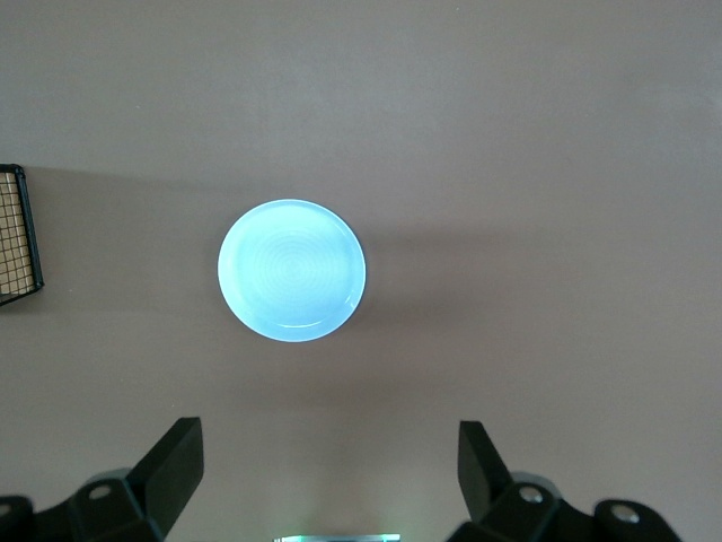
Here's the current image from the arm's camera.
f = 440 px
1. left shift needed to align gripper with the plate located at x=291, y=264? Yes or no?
yes
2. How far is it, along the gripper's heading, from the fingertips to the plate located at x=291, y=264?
about 40.6cm
